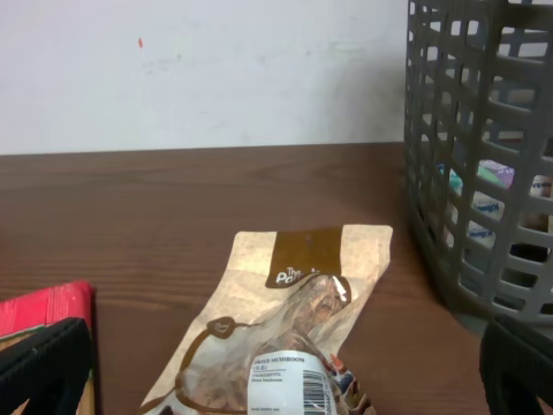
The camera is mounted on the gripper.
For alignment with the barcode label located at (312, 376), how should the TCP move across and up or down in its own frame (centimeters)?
Right 2.6 cm, down 10.5 cm
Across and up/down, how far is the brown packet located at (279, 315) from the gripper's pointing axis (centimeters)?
Right 0.9 cm, down 12.7 cm
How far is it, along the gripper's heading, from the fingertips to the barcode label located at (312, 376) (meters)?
0.076 m
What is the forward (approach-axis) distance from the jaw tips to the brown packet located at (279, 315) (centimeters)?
15.0 cm
